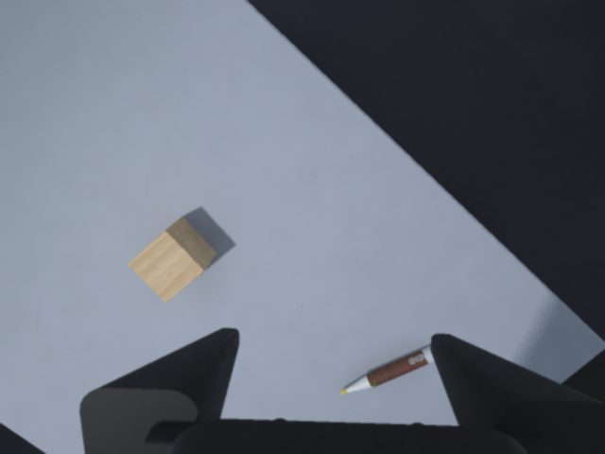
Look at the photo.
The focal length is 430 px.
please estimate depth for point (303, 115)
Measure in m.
0.399m.
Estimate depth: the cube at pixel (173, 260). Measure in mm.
388mm.
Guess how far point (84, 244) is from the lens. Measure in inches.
17.3in.
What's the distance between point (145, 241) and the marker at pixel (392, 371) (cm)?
28.7cm.
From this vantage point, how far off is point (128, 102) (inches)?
15.8in.
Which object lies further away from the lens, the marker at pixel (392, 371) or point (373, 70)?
Point (373, 70).
